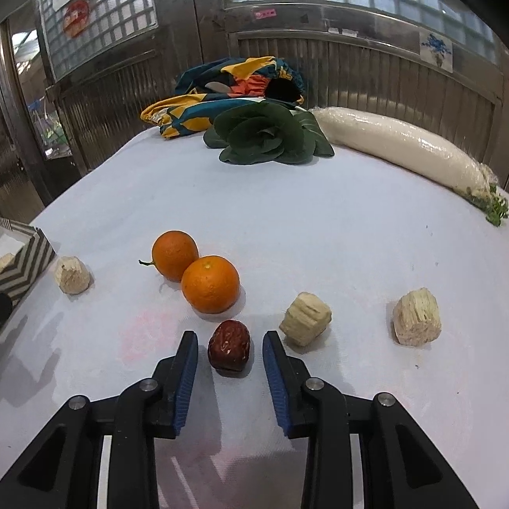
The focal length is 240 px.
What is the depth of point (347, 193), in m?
0.213
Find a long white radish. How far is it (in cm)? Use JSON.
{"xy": [400, 146], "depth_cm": 22.7}
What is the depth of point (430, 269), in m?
0.143
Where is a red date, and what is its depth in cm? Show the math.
Position in the image: (228, 344)
Endpoints: (208, 345), (250, 349)
Span in pixels = sqrt((250 - 208)^2 + (349 - 345)^2) = 42 px
True span: about 2.1 cm
Distance = focal length * true span / span in pixels = 240 * 2.1 / 42 = 12.0 cm
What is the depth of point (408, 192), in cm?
21.2
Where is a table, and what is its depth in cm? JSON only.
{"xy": [342, 235], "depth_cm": 17.6}
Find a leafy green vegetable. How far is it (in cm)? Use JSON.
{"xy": [264, 135], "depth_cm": 27.2}
